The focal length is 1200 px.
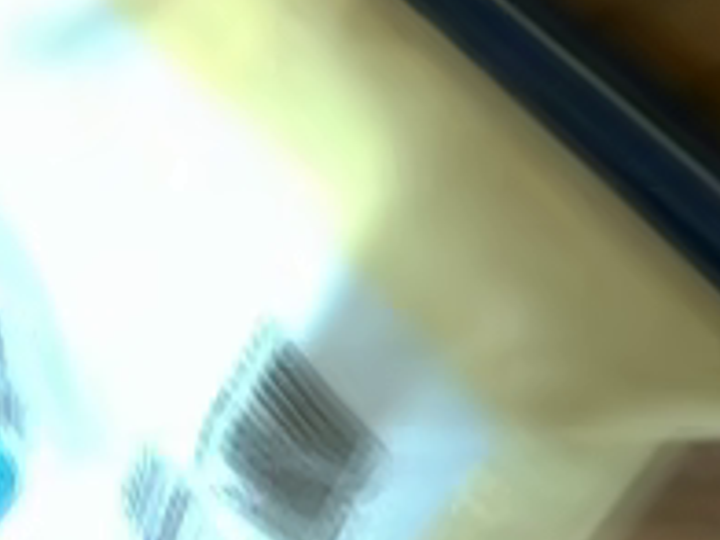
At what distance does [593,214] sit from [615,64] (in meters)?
0.02

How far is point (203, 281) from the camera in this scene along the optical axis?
0.414 ft

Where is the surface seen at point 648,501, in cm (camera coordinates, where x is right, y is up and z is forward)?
(3.6, -2.9, 14.5)

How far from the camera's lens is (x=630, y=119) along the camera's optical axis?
4.55 inches

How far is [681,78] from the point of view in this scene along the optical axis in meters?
0.12

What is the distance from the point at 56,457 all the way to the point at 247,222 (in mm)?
73

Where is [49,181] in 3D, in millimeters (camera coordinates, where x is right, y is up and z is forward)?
(-34, 9, 138)

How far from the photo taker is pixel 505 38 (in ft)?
0.38

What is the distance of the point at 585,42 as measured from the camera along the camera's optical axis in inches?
4.75

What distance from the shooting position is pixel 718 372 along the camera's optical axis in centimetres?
10.3

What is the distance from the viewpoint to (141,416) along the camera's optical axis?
0.477 feet

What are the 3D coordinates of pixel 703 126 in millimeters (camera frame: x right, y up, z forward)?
(35, 14, 118)

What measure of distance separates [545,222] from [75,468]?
9.2cm

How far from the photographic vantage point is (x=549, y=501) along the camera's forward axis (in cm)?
11.5

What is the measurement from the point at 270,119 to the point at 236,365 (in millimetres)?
27

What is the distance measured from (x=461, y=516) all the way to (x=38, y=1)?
68 mm

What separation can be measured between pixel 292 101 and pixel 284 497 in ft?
0.14

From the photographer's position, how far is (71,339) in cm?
14.9
